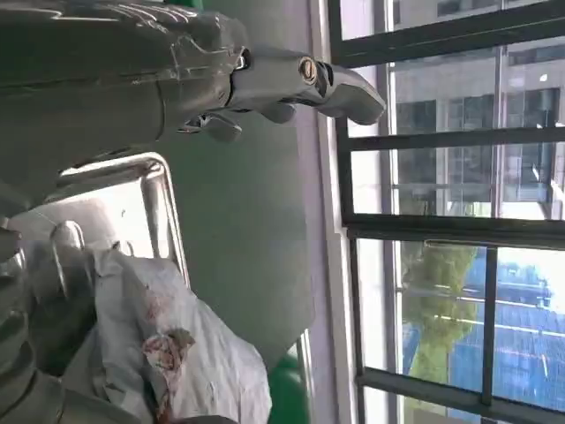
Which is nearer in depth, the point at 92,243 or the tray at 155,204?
the point at 92,243
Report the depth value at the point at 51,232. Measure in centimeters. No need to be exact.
26 centimeters
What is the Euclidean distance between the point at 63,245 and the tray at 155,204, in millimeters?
90 millimeters
